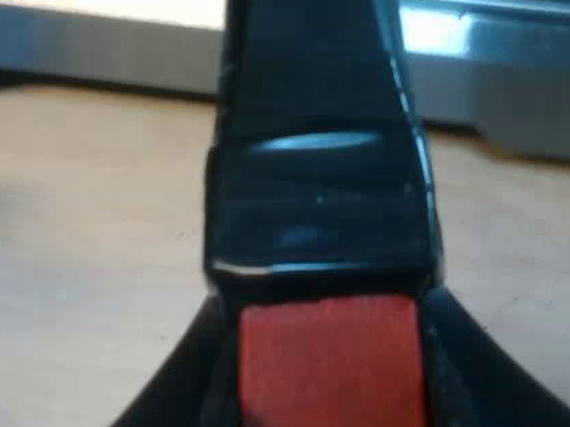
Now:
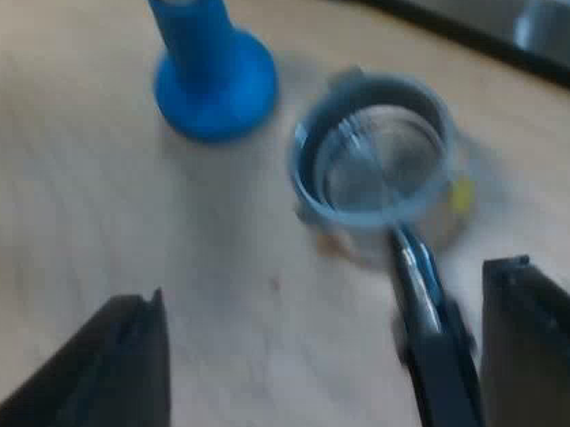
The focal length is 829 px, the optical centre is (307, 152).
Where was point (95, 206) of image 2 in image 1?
out of view
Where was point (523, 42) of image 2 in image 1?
hidden
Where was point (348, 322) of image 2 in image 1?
out of view
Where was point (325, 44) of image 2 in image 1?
[11, 154]
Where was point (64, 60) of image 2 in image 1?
out of view
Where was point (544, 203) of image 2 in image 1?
hidden
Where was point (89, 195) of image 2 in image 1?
out of view
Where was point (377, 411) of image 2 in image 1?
out of view
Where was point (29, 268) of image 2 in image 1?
out of view
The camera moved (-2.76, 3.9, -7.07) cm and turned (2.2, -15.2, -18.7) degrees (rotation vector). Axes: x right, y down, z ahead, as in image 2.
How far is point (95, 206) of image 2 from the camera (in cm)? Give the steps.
In image 1: out of view, so can't triangulate
Estimated depth ≈ 33.3 cm
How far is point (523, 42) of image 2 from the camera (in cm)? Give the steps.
In image 1: hidden, so can't triangulate
Estimated depth ≈ 31.3 cm
